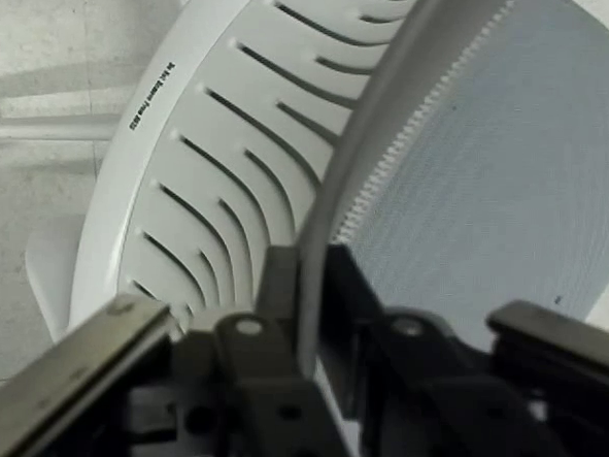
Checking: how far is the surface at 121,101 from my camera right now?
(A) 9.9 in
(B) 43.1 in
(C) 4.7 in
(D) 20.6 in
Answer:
(B)
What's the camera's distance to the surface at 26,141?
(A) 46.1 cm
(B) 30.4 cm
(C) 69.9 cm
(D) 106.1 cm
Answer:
(D)
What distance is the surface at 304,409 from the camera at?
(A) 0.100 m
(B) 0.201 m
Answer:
(A)
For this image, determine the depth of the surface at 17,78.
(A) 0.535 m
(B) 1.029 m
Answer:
(B)
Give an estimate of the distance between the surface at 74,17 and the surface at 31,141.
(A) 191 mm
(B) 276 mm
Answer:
(A)
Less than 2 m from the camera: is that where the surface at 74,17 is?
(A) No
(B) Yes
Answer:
(B)
